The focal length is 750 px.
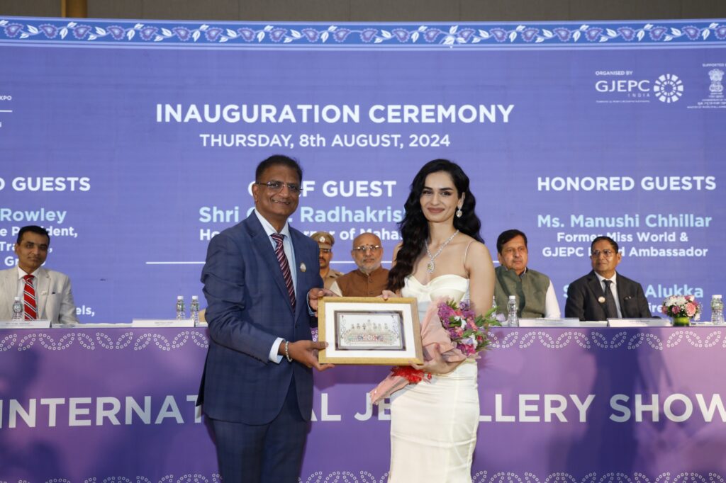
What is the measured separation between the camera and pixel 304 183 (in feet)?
19.5

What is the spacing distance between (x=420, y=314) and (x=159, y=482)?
5.05 feet

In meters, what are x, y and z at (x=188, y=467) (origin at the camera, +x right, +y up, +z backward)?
(-0.78, -1.01, -3.35)

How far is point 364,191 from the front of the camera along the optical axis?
6.04 meters

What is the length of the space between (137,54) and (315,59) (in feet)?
4.60

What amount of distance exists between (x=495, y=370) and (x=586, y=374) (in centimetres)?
42

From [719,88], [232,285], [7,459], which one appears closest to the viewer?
[232,285]

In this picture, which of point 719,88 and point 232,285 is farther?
point 719,88

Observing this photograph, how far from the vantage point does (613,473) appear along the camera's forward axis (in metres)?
3.42

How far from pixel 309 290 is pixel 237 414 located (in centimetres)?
47

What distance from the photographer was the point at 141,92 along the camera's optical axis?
5871mm

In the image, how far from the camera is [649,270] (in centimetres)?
596

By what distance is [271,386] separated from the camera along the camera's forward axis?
7.91 ft

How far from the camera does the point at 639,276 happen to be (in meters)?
5.96

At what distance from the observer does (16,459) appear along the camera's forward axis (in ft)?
10.7

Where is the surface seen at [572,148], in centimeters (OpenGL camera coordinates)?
(167, 74, -598)

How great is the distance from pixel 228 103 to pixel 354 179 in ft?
3.82

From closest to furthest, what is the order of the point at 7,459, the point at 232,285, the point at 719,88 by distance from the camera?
1. the point at 232,285
2. the point at 7,459
3. the point at 719,88

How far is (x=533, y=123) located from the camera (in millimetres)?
5977

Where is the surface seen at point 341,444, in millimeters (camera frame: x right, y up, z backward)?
(-99, -928, -3424)

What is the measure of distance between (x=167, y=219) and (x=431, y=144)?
2.18 meters

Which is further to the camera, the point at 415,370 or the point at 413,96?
the point at 413,96

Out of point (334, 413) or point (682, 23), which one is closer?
point (334, 413)
